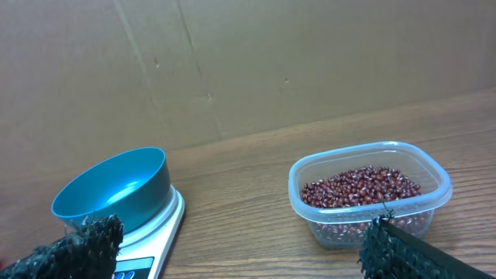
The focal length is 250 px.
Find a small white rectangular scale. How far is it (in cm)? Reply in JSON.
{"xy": [147, 243], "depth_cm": 34.8}
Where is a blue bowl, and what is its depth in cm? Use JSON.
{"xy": [122, 187], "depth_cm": 44.7}
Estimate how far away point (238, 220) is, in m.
0.375
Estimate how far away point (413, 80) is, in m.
0.550
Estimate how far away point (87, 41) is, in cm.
59.7
